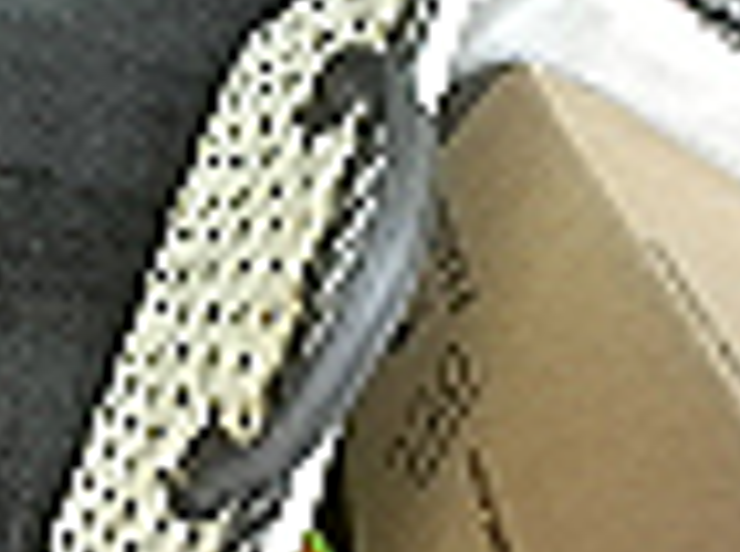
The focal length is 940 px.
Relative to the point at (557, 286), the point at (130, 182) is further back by 123 mm.
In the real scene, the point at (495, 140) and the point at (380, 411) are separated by 109 mm, point to point.
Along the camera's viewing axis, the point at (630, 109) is 381 mm out.
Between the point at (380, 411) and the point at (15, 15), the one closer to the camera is the point at (380, 411).
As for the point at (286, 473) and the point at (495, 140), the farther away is the point at (495, 140).
